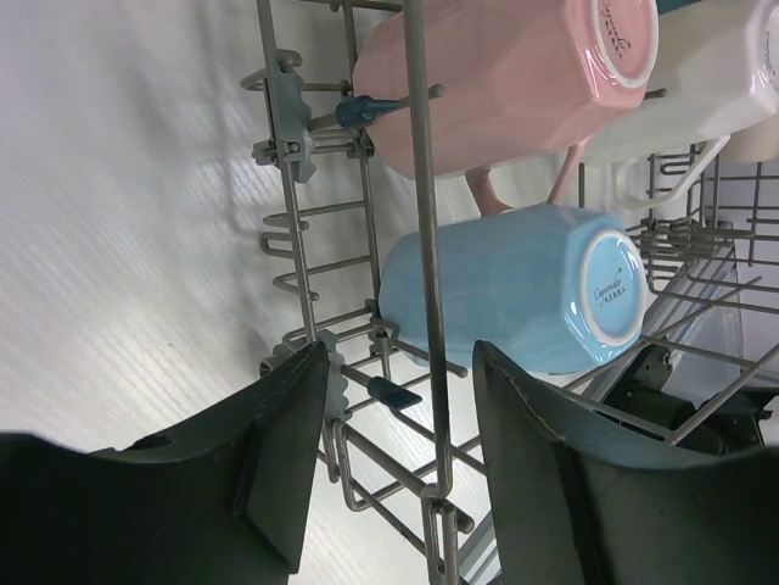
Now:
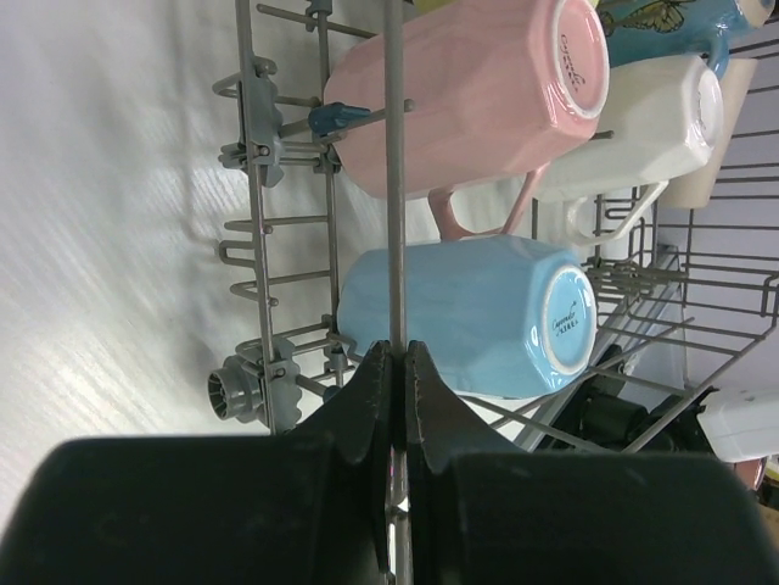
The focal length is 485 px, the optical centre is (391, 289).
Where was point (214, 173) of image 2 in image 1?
[251, 168]
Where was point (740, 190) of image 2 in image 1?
out of view
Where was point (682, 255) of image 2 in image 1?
[748, 210]
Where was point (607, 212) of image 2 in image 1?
[663, 168]
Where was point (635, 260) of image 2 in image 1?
[695, 217]
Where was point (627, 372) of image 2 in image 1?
[686, 341]
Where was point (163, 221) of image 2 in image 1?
[208, 216]
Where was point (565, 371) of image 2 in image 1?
moved
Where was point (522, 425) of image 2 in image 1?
hidden
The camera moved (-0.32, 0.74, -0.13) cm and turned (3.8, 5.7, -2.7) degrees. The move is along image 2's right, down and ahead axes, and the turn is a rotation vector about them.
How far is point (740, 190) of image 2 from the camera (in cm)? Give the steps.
Match in image 1: out of view, so can't triangulate
Depth: about 60.1 cm
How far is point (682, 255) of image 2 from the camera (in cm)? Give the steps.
Match in image 1: (748, 210)
Lens distortion: small
Corrected for the turn = (748, 210) rotated by (-3.8, -5.7, 2.7) degrees = (679, 261)
Shift in y = 261 - 255 = 6 px, too small to triangulate
Depth: about 70.6 cm
